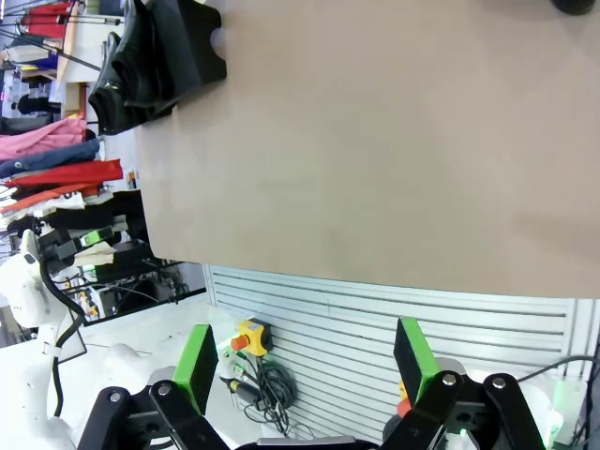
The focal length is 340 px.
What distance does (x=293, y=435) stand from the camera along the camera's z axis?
906mm

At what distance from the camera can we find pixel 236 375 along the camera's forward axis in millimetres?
942

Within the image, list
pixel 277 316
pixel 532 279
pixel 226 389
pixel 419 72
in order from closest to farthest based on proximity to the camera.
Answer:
pixel 532 279
pixel 419 72
pixel 277 316
pixel 226 389

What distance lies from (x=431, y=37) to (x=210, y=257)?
0.625m

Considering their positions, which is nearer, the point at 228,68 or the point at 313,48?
the point at 313,48

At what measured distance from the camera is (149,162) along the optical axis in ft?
2.989

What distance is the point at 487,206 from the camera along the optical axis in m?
0.336

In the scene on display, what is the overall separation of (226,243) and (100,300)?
2946 millimetres

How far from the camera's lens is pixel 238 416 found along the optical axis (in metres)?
1.096

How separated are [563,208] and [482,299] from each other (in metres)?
0.244

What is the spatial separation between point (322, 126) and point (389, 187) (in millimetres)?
135

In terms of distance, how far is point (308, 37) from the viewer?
451 mm

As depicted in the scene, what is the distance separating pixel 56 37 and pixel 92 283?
297.8cm

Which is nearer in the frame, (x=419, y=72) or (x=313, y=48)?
(x=419, y=72)

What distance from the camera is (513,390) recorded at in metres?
0.086

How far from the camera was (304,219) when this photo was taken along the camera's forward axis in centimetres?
53.1

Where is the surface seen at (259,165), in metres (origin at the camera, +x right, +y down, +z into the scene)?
(-0.071, -0.117, 0.581)

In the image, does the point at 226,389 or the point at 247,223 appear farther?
the point at 226,389

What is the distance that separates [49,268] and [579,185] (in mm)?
902

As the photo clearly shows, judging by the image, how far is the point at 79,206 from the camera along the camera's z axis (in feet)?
5.435

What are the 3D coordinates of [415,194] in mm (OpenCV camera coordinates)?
(141, -47, 395)

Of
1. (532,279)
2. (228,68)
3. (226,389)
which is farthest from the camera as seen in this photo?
(226,389)

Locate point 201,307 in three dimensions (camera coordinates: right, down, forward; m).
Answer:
(-0.366, 0.279, 1.206)
